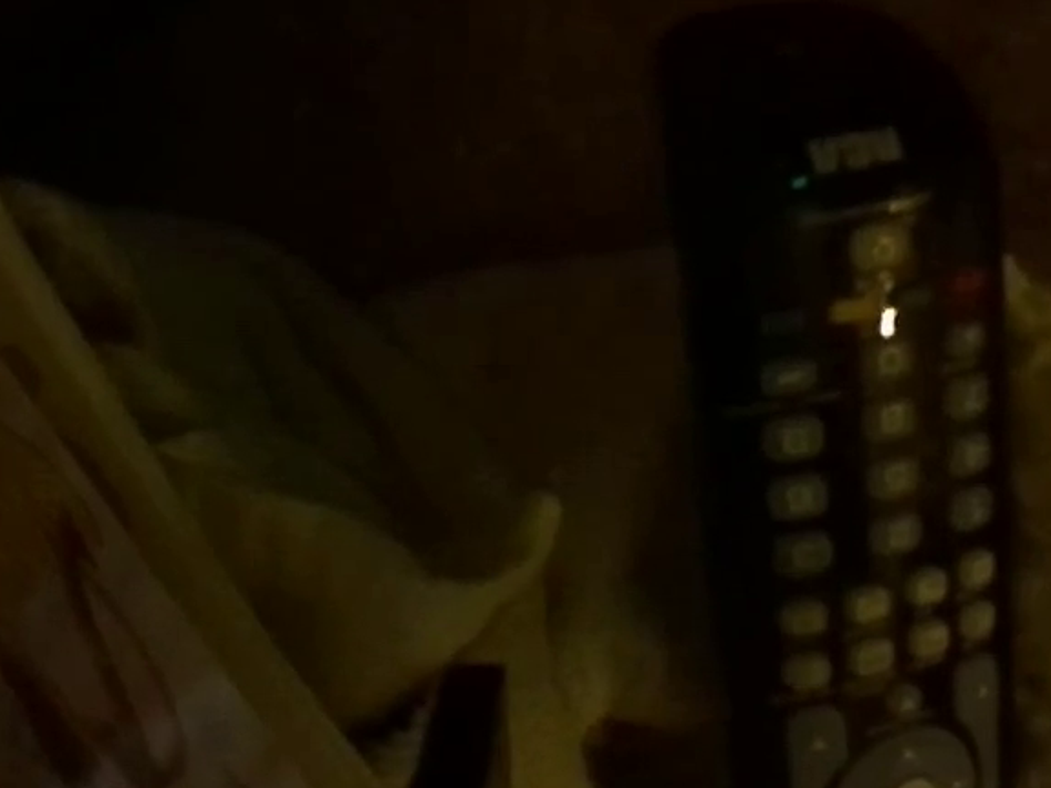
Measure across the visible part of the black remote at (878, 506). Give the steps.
True span ≈ 4.6 cm
Edges: (703, 524), (1011, 493)
Span in pixels = √((1011 − 703)² + (524 − 493)²) = 310 px
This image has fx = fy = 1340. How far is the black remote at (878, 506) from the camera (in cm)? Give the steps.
Distance = focal length × true span ÷ span in pixels = 1340 × 4.6 ÷ 310 = 19.9 cm
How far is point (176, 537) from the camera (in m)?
0.182
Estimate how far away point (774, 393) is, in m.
0.180
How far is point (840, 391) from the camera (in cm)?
18.1
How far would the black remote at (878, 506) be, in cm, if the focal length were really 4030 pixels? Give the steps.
Distance = focal length × true span ÷ span in pixels = 4030 × 4.6 ÷ 310 = 59.8 cm
